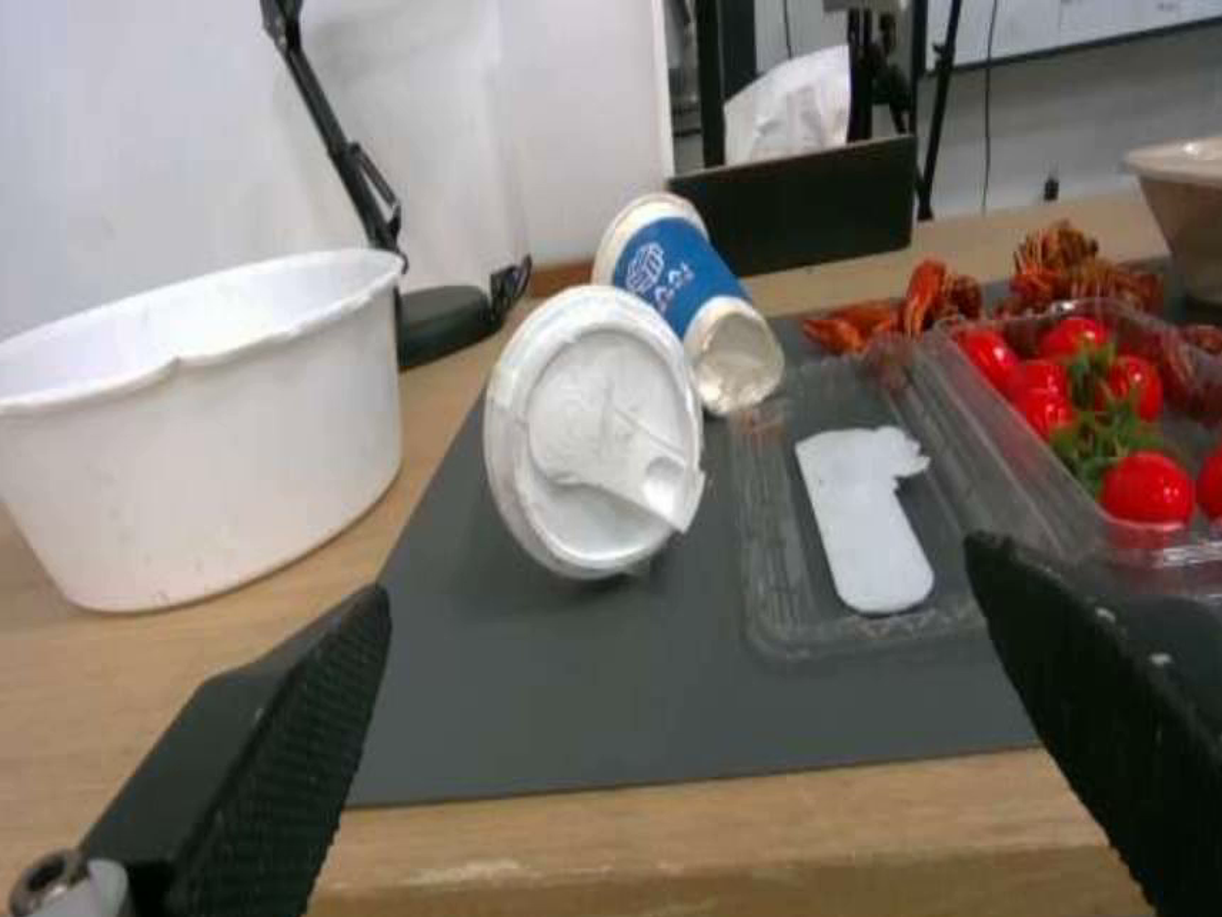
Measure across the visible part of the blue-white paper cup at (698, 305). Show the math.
Actual size ≈ 13.4 cm
Edge pixels: (619, 215), (772, 390)
Apparent size = √((772 − 619)² + (390 − 215)²) = 232 px
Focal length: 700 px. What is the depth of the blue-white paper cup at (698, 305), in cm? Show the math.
Distance = focal length × actual size / apparent size = 700 × 13.4 / 232 = 40.4 cm
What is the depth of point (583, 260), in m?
0.755
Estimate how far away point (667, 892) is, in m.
0.188
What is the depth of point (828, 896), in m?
0.184
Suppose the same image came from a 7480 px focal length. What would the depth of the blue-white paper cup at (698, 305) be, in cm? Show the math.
Distance = focal length × actual size / apparent size = 7480 × 13.4 / 232 = 432.0 cm
